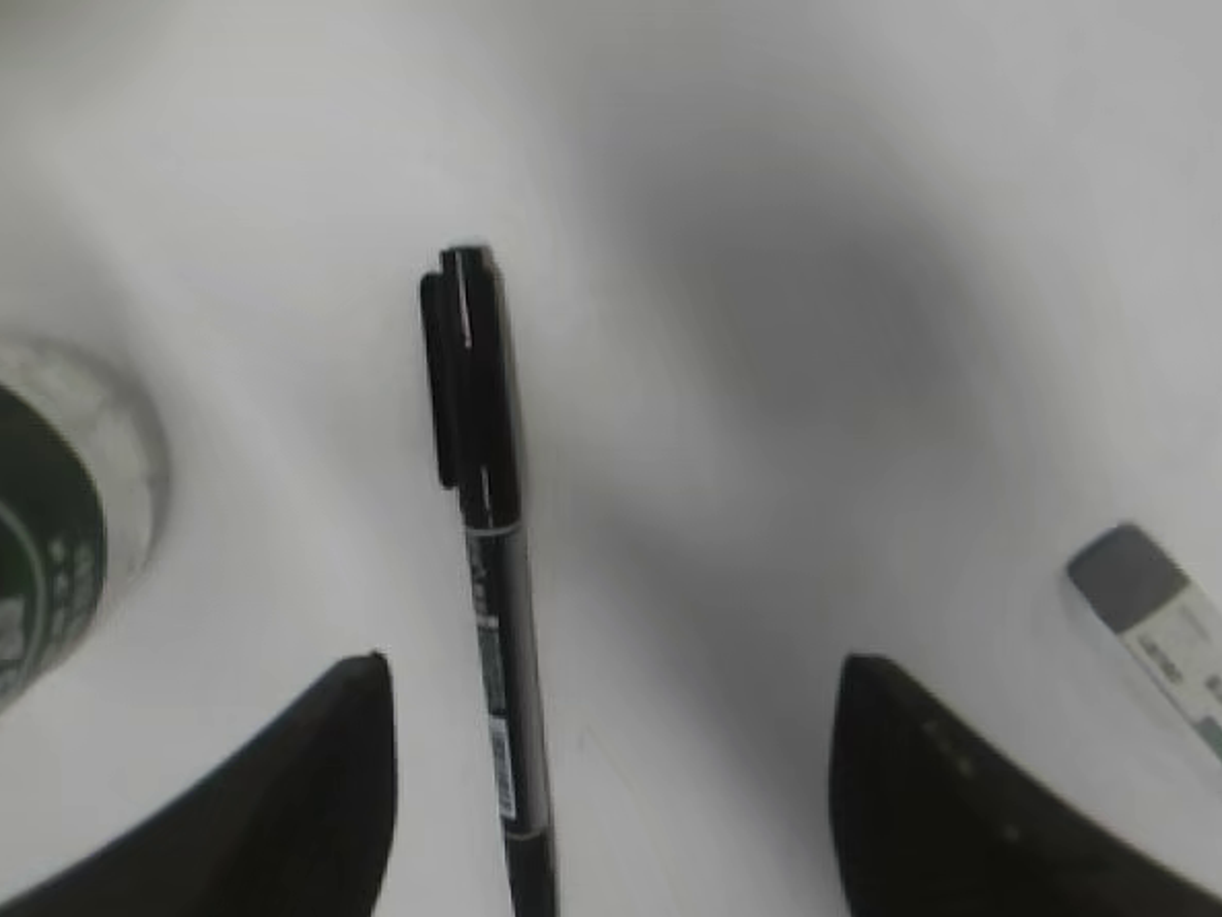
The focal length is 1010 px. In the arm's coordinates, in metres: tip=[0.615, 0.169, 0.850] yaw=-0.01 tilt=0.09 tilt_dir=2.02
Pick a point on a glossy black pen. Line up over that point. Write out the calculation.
Glossy black pen: at (468, 345)
Going straight down, the gripper lands at: (619, 523)
Gap right in the image ≈ -0.025 m
Gap up in the image ≈ 0.035 m
Image right, in the arm's axes = (cos(yaw), sin(yaw)) = (cos(-0.01), sin(-0.01)) = (1.000, -0.010)
Image up, in the arm's axes = (-sin(yaw), cos(yaw)) = (0.010, 1.000)
Move = gap right × image right + gap up × image up = -0.025 × (1.000, -0.010) + 0.035 × (0.010, 1.000) = (-0.025, 0.035) m
Target = tip + move = (0.615, 0.169) + (-0.025, 0.035) = (0.590, 0.204) m
Distance to move = √((-0.025)² + 0.035²) = 0.043 m
Lined up before the move (within 0.02 m)? 0.043 ≥ 0.02, so no
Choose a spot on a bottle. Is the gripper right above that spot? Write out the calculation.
Bottle: at (46, 448)
Going straight down, the gripper lands at: (619, 523)
Gap right in the image ≈ -0.085 m
Gap up in the image ≈ 0.022 m
Image right, in the arm's axes = (cos(yaw), sin(yaw)) = (cos(-0.01), sin(-0.01)) = (1.000, -0.010)
Image up, in the arm's axes = (-sin(yaw), cos(yaw)) = (0.010, 1.000)
Move = gap right × image right + gap up × image up = -0.085 × (1.000, -0.010) + 0.022 × (0.010, 1.000) = (-0.085, 0.023) m
Target = tip + move = (0.615, 0.169) + (-0.085, 0.023) = (0.530, 0.192) m
Distance to move = √((-0.085)² + 0.023²) = 0.088 m
Lined up (within 0.02 m)? 0.088 ≥ 0.02, so no
